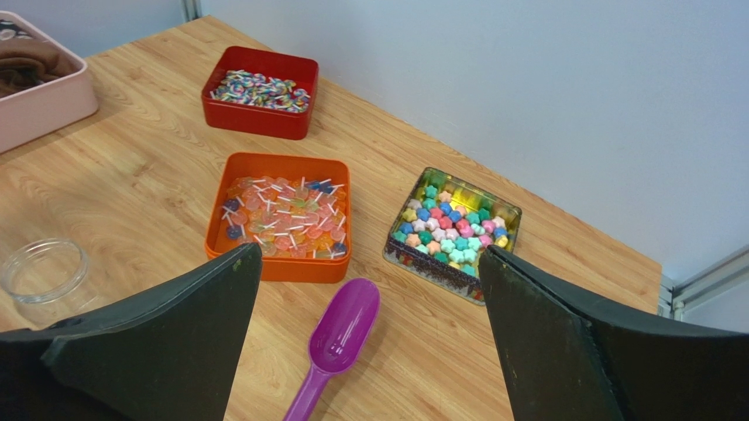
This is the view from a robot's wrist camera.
Operator: fingertips to the orange tray at (289, 269), forward component along the tool axis only (mm)? No need to be exact.
Robot: 168 mm
Operator: What direction, left or right, puts the gripper in line with the orange tray at (289, 269)?
Robot: left
Operator: If the end effector travels 80 mm straight along where it's pointed, does it stop short of the purple scoop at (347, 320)? Write 1 for yes and 0 for no.
Robot: 1
